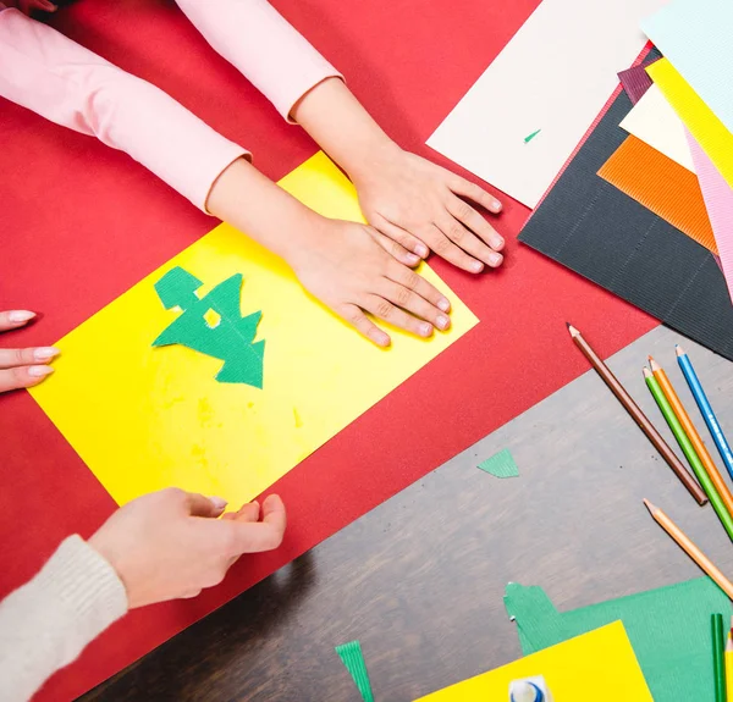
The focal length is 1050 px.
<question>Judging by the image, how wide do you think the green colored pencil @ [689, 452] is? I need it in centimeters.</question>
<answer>0.8 centimeters</answer>
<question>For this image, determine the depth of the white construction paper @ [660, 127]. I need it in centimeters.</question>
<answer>84.2 centimeters</answer>
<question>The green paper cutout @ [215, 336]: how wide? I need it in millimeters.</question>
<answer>65 millimeters</answer>
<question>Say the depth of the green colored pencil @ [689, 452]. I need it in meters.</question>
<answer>0.786 meters</answer>
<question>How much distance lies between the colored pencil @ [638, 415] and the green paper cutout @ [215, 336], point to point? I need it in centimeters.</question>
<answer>34.1 centimeters</answer>
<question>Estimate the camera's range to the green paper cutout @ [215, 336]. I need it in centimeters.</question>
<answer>86.1 centimeters</answer>
